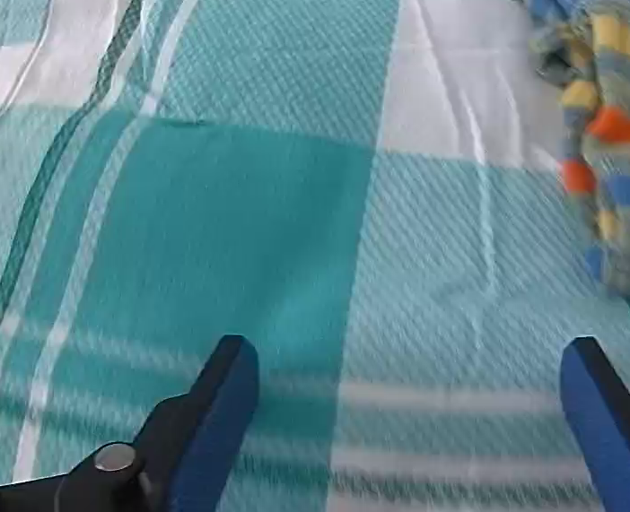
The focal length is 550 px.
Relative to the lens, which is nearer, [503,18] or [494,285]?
[494,285]

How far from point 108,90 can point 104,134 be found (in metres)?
0.018

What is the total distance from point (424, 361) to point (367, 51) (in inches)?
3.90

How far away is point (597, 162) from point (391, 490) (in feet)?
0.308

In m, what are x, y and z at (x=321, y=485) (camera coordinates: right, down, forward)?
(0.000, 0.050, 0.113)

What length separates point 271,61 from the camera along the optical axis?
0.166 m

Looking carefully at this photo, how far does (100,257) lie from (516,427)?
0.111 metres

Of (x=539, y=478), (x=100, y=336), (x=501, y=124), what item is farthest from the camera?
(x=501, y=124)

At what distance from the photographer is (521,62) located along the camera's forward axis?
0.161 meters

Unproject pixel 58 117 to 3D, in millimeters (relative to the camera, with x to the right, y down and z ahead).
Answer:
(-84, -42, 161)

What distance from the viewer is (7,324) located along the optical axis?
0.132 m

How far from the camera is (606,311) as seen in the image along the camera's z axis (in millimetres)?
124

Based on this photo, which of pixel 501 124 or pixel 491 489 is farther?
pixel 501 124

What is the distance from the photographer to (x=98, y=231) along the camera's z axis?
0.143 metres

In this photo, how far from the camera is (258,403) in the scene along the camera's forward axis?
0.391 ft

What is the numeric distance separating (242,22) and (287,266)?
0.091 m

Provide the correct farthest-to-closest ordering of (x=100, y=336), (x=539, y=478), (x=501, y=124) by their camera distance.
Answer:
(x=501, y=124) → (x=100, y=336) → (x=539, y=478)

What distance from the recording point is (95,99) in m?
0.164

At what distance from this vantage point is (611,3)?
5.21 inches

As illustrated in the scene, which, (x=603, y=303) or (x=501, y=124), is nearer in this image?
(x=603, y=303)

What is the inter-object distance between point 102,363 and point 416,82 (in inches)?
4.69

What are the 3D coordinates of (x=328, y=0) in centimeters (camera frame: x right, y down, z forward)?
(0.3, -8.8, 17.7)

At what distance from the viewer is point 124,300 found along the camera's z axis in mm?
134
